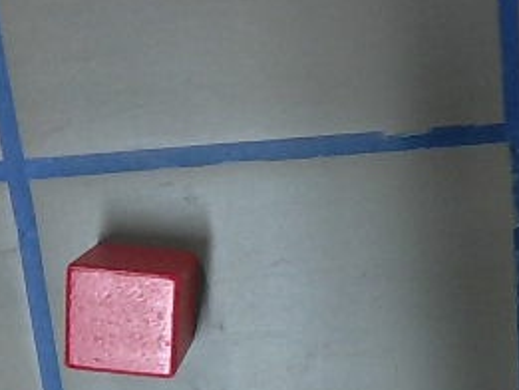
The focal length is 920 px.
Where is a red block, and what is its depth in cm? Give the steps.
Position in the image: (132, 297)
Edges: (126, 373), (138, 246)
Apparent span = sqrt((138 - 126)^2 + (373 - 246)^2) = 128 px
True span ≈ 6.0 cm
Depth = focal length * true span / apparent span = 920 * 6.0 / 128 = 43.1 cm
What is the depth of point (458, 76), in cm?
42.3
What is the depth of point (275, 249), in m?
0.45
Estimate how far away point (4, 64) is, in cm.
42.0
